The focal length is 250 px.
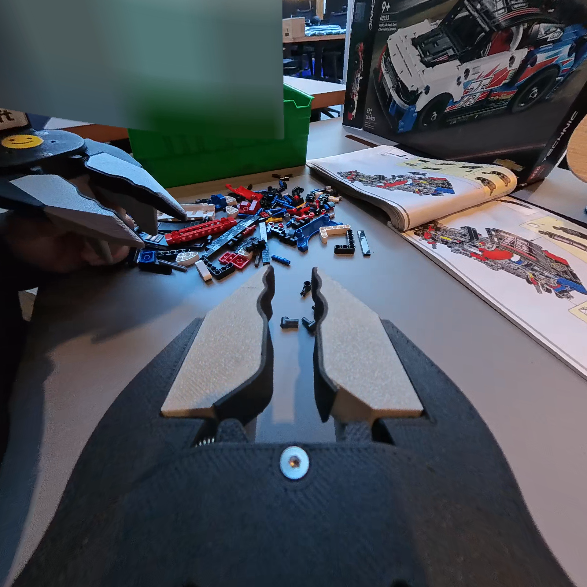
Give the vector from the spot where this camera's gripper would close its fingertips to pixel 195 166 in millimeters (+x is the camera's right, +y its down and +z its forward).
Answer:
(-164, -197, 258)

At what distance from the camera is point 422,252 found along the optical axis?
0.912 ft

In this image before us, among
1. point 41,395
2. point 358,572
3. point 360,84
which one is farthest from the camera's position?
point 360,84

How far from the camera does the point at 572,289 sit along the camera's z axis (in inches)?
8.96

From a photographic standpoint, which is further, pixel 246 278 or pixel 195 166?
pixel 195 166

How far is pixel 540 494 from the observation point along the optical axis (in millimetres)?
134

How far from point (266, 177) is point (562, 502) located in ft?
1.580

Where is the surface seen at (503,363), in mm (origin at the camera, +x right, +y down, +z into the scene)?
(158, 53, 185)

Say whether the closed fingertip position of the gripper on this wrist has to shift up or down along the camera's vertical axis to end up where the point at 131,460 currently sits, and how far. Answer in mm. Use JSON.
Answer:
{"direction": "down", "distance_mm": 50}

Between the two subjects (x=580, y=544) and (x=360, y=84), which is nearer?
(x=580, y=544)

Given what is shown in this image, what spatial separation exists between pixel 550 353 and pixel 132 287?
0.378m

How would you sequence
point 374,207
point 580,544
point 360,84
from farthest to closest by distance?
point 360,84 → point 374,207 → point 580,544

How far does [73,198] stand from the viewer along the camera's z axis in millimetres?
168

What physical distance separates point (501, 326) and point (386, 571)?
235 millimetres

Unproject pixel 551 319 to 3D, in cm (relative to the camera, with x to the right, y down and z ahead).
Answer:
(21.7, 2.1, 20.7)

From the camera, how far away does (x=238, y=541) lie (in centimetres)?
4.0

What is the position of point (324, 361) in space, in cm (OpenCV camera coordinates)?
(1.0, 2.1, 7.7)

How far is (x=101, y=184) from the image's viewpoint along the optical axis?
20.2 cm

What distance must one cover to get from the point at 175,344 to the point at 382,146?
1.914 feet

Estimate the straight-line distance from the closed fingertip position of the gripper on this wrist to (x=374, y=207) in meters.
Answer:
0.255

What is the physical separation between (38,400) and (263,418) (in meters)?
0.169

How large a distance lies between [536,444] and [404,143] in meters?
0.557

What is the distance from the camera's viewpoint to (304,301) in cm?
23.7

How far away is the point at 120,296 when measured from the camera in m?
0.252

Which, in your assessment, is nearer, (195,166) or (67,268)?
(67,268)

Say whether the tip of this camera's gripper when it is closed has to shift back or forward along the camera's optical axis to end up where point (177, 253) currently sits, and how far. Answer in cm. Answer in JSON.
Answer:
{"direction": "forward", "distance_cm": 13.2}

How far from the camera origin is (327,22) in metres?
2.807
